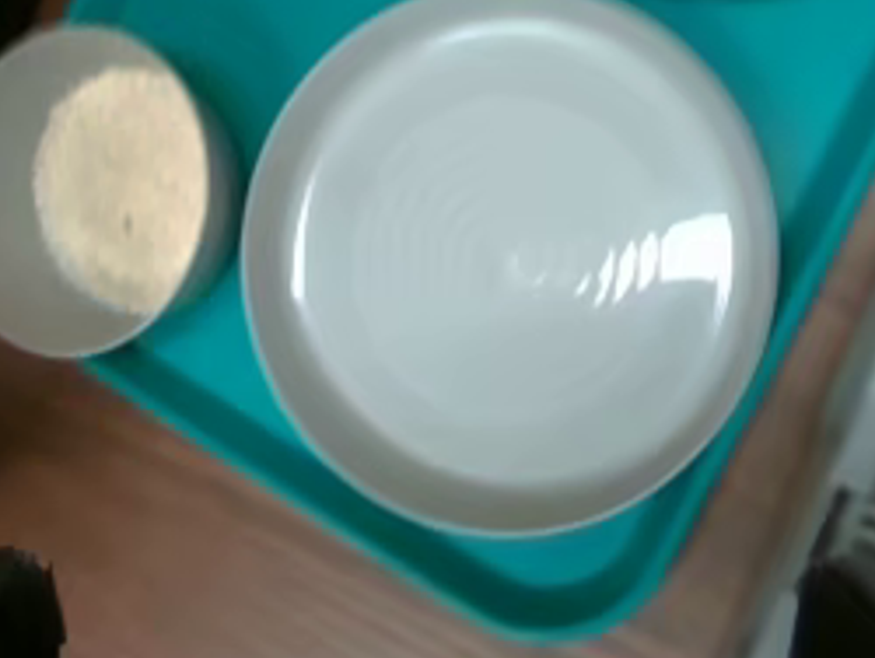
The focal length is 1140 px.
<question>how wide would u say the white plate at (509, 236) is
Round it.</question>
<answer>Around 19 centimeters.</answer>
